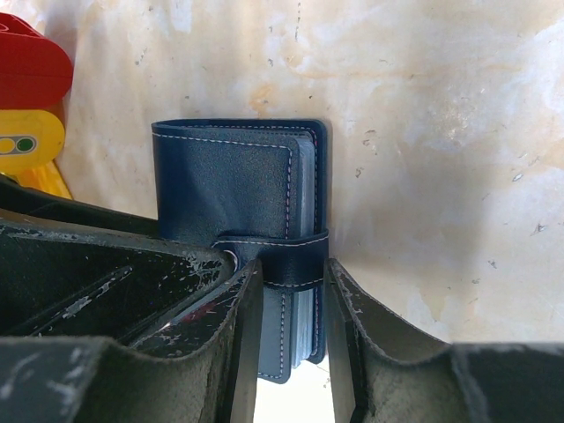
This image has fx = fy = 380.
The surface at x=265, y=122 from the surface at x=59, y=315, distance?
0.097 m
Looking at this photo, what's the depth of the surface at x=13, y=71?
0.194 m
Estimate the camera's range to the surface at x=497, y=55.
0.108 m
